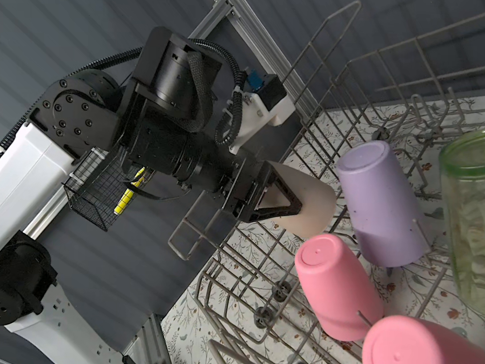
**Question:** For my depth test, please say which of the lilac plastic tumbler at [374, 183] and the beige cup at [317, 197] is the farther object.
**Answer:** The beige cup, I'd say.

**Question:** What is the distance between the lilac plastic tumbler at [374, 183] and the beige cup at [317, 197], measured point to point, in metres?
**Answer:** 0.071 metres

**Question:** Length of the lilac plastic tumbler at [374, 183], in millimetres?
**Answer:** It's about 142 millimetres long.

